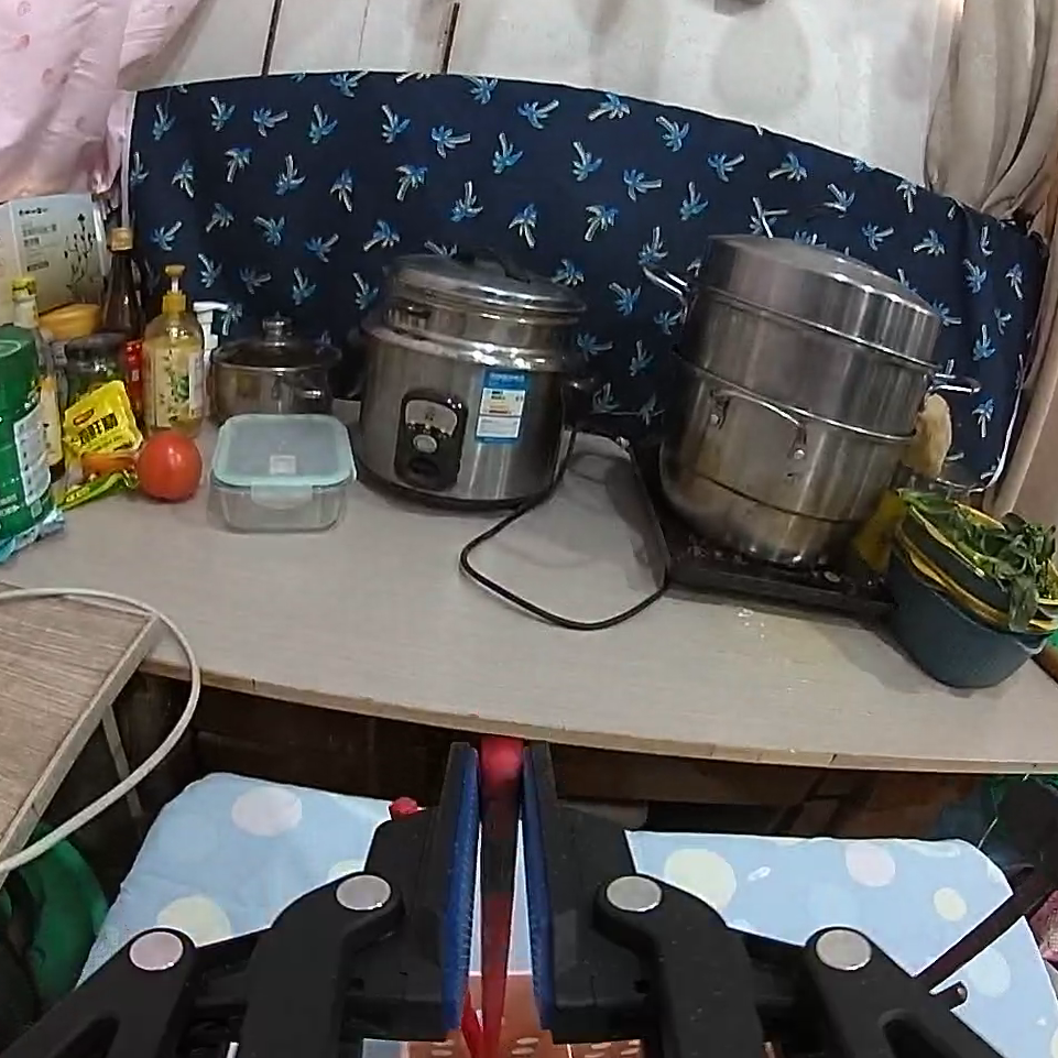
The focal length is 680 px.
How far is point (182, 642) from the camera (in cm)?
48.5
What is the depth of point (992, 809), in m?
0.749
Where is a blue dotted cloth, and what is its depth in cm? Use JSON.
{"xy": [236, 846], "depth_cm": 39.9}
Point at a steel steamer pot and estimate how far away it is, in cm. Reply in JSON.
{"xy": [805, 374], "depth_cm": 56.6}
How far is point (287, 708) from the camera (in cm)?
57.1
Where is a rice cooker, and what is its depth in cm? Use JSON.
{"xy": [469, 345], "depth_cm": 65.6}
